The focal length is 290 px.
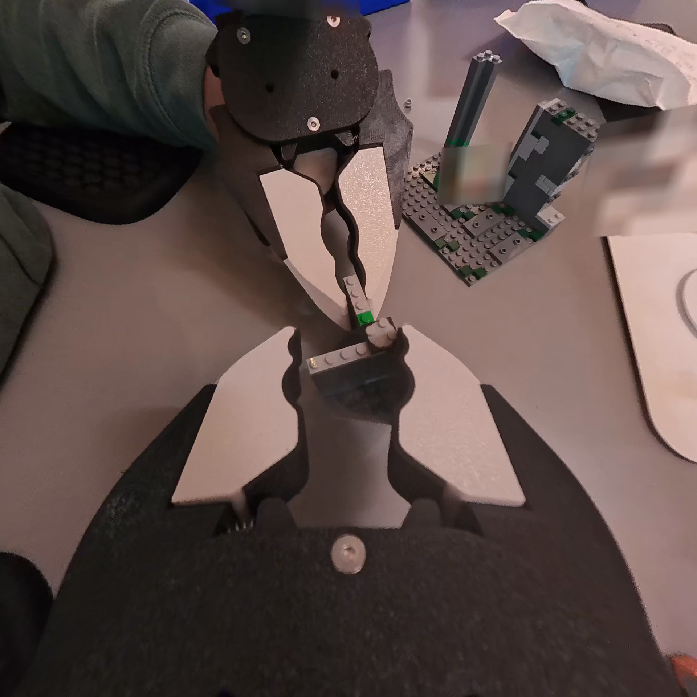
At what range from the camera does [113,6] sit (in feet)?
0.625

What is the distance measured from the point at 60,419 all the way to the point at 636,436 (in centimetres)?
39.0

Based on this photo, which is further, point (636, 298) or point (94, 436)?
point (636, 298)

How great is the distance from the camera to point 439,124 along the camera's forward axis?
0.998 ft

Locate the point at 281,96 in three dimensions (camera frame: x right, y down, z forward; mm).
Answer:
(-31, -116, 135)

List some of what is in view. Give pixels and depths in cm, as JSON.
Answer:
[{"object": "grey studded baseplate", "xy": [486, 245], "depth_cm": 24.4}, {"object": "white tray", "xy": [648, 320], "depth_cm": 22.2}, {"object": "white bag", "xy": [588, 49], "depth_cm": 28.3}]

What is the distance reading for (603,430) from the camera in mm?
198

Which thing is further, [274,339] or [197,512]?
[274,339]

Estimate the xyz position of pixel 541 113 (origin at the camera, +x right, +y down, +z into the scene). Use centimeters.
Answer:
(13.2, -16.2, 20.1)

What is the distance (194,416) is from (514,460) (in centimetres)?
8.4

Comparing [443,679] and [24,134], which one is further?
[24,134]

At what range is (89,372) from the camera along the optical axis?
0.694ft

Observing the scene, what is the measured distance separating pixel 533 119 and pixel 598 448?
0.231m

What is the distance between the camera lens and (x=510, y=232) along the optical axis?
0.249 metres

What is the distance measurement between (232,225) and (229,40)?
0.143 metres

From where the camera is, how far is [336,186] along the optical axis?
15.1cm

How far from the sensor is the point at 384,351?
0.486ft

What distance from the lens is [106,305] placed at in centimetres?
23.0
